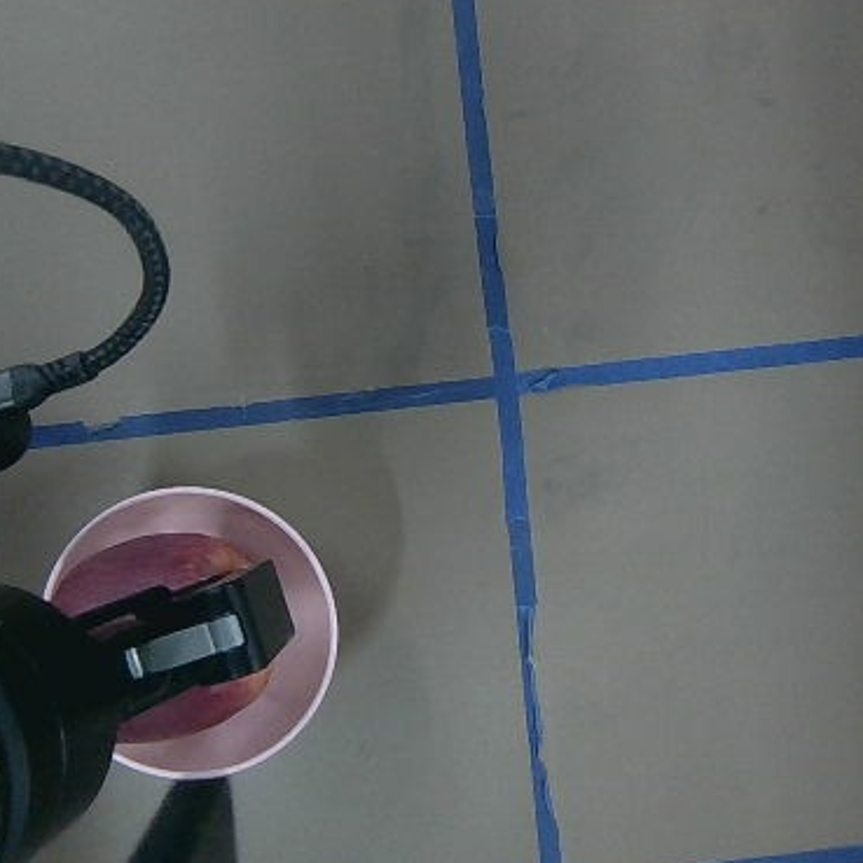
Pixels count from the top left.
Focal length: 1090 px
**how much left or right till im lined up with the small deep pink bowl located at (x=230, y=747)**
About 4.7 in left, I think.

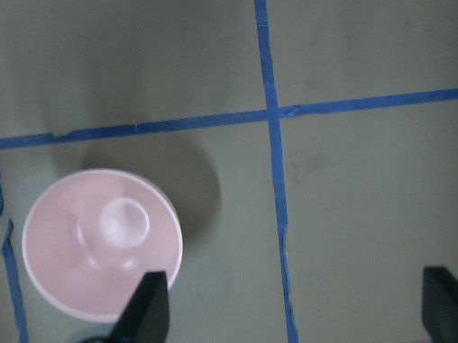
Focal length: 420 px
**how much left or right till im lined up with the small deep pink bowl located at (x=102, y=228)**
About 6.0 in left, I think.

